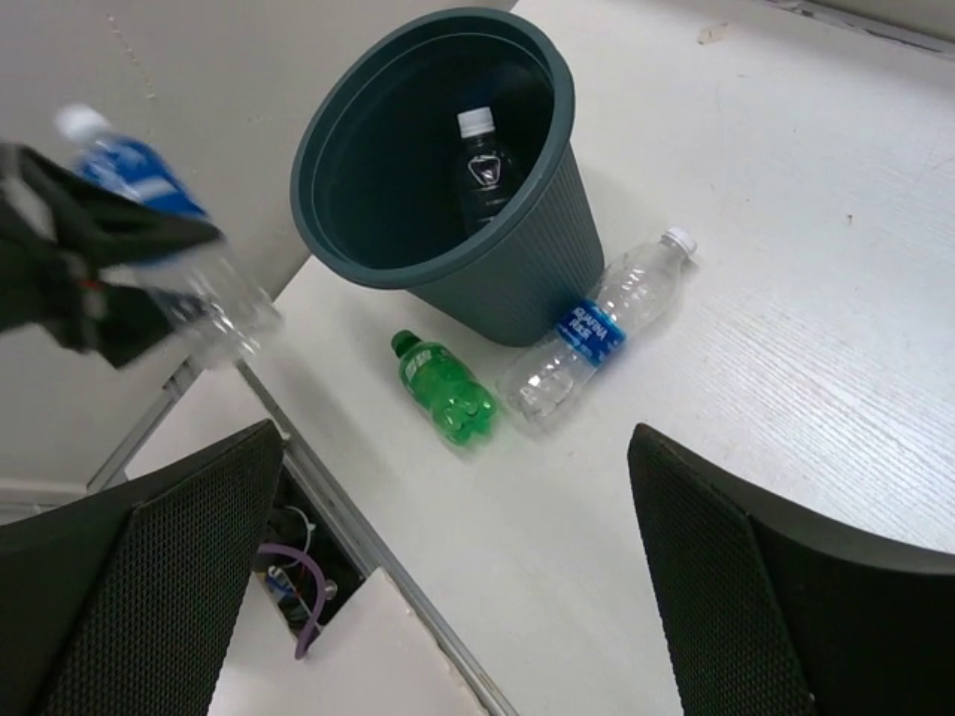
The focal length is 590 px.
Operator: Pick whichever of the green bottle at pixel 443,391 and the bin at pixel 525,269 is closer to the fingertips.
Robot: bin
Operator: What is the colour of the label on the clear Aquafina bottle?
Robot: Blue
Operator: Work out how far the gripper fingertips are from the binned bottle at pixel 481,161. Use inches. Round it. Leave out the unit.
Robot: 17
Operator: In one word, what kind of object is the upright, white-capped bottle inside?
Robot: Bin
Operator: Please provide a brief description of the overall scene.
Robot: A large ribbed bin with a bottle inside it rests on a white surface, with a green bottle and a clear Aquafina bottle lying beside it. At the left, a dark gripper, blurred in the image, holds another plastic bottle. Two dark gripper fingers are visible in the foreground.
